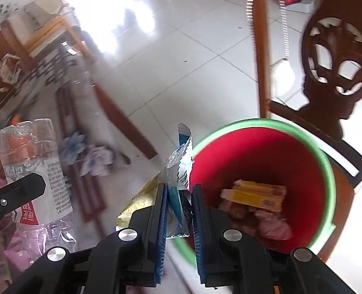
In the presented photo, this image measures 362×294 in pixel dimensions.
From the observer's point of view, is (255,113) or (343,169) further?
(255,113)

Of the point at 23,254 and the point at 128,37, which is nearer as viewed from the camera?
the point at 23,254

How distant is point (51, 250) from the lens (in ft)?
0.22

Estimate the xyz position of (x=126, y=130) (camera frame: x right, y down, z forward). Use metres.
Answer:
(-0.242, -0.073, 0.997)

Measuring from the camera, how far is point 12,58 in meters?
1.49

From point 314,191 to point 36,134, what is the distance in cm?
37.9

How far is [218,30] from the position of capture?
5.325ft

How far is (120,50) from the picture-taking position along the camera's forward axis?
1962mm

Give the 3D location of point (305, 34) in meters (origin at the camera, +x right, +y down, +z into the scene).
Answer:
(0.241, -0.213, 0.357)

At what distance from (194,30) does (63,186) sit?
1845 mm

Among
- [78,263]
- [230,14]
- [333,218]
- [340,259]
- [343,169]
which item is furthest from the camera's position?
[230,14]

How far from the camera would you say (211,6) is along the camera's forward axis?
1851 mm

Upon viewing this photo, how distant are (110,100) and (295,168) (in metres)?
0.72

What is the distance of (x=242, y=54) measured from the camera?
140.5 cm

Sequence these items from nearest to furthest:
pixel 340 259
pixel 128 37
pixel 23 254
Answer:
1. pixel 23 254
2. pixel 340 259
3. pixel 128 37

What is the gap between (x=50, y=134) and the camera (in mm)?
174

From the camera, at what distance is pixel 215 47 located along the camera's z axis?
60.12 inches

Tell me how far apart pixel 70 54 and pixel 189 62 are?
3.530ft

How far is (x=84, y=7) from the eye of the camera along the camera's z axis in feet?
10.76

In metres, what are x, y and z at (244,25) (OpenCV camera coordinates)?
(0.499, -0.928, 1.549)

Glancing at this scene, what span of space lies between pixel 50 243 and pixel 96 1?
425.3cm

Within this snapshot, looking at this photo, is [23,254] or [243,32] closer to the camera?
[23,254]

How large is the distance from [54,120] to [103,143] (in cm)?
16.5
